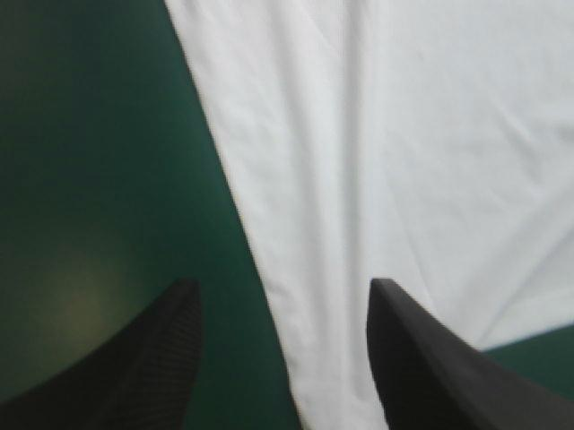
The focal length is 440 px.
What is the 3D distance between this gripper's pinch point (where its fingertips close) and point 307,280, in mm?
158

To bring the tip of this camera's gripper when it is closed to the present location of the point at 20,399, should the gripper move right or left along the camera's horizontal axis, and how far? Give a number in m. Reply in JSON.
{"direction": "left", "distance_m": 0.040}

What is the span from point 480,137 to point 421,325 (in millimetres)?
236

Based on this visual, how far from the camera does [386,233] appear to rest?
0.289m

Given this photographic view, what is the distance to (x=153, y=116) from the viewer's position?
282 mm

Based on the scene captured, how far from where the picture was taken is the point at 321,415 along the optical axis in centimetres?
27.2

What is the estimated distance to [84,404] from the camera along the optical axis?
0.211 ft

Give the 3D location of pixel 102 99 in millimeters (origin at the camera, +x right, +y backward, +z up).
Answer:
(-114, -282, 59)

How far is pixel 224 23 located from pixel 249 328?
0.636 ft

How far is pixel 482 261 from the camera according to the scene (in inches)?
11.56

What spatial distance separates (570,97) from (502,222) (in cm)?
9.6

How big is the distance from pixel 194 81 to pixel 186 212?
0.275 ft

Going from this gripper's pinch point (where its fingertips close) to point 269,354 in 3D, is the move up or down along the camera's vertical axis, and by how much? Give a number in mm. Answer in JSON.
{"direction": "down", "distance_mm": 70}

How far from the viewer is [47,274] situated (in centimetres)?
27.3

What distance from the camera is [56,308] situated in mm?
273

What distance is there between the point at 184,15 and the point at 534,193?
25.6 cm

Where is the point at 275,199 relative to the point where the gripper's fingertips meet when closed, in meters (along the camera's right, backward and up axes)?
(-0.006, -0.164, 0.027)

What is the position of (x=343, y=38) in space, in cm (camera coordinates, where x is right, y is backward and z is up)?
(3.9, -28.7, 10.0)

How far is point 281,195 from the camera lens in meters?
0.284

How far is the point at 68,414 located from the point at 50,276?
241 millimetres

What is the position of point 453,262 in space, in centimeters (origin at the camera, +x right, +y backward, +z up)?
(11.0, -28.9, -4.5)

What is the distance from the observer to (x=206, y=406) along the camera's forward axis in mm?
276
